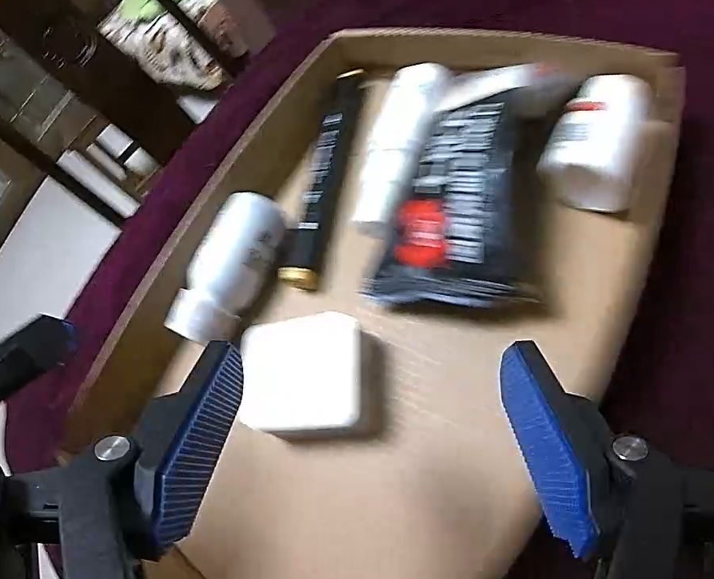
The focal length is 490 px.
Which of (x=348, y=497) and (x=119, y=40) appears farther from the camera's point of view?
(x=119, y=40)

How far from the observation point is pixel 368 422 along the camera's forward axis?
193 mm

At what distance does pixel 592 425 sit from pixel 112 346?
0.742 ft

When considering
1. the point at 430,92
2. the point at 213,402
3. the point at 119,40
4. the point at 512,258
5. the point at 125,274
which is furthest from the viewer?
the point at 119,40

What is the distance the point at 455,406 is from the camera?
0.181m

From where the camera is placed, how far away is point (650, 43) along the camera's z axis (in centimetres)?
21.0

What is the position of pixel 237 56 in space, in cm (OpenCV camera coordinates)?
(-39.1, -74.1, 143.1)

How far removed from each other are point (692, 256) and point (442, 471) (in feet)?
0.418

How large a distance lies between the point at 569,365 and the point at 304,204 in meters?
0.147

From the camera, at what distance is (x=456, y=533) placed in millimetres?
160

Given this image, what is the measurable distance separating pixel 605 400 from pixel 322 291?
0.133 m

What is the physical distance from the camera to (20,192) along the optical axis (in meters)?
2.412

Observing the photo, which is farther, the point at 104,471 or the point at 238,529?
the point at 238,529

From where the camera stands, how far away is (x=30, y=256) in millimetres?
2100

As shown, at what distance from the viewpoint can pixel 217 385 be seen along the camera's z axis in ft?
0.337

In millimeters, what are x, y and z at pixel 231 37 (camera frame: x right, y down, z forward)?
(-400, -778, 1363)

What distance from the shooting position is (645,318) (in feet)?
0.536
